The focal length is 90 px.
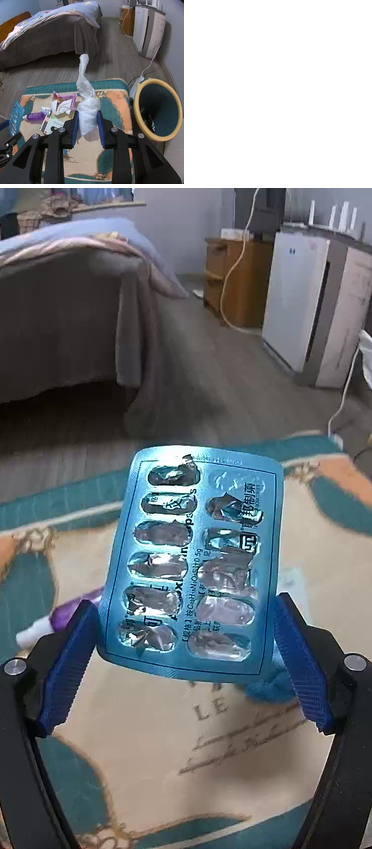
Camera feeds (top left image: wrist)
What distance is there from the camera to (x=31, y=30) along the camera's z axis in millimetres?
529

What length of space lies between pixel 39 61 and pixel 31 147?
117.9cm

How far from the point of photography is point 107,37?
1.126 meters

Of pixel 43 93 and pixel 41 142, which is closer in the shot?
pixel 41 142

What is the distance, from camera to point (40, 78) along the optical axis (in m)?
0.774

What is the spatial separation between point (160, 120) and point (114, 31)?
1.563 metres

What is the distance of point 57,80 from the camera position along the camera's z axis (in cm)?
72.6

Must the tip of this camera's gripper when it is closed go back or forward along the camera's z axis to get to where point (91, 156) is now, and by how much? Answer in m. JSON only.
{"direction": "forward", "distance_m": 0.087}

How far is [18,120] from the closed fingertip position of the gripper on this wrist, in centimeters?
15.9

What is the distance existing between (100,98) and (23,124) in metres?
0.371

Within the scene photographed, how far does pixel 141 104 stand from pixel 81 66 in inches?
17.43

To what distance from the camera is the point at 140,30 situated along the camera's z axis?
0.650 m

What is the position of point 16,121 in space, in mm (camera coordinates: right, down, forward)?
(-169, 68, 133)

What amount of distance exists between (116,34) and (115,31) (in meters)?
0.145

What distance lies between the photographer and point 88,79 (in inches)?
27.17

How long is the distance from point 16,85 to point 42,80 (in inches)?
18.05

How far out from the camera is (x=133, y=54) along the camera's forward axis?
0.838m

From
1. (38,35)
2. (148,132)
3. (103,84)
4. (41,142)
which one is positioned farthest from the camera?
(38,35)

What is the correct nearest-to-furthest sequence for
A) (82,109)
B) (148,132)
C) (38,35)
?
1. (82,109)
2. (148,132)
3. (38,35)

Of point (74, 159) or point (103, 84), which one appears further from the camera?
point (103, 84)

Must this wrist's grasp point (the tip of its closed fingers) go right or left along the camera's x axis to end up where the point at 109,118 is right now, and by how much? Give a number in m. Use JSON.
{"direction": "right", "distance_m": 0.063}

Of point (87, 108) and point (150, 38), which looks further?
point (150, 38)

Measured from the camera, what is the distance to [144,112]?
16.79 inches

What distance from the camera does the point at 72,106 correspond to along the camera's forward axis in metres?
0.294

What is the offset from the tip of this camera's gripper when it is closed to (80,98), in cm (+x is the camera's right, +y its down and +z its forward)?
(-4.1, -1.1, 20.2)

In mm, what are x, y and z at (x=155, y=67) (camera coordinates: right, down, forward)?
(673, -257, 714)

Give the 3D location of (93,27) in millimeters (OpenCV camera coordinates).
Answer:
(22, -550, 596)
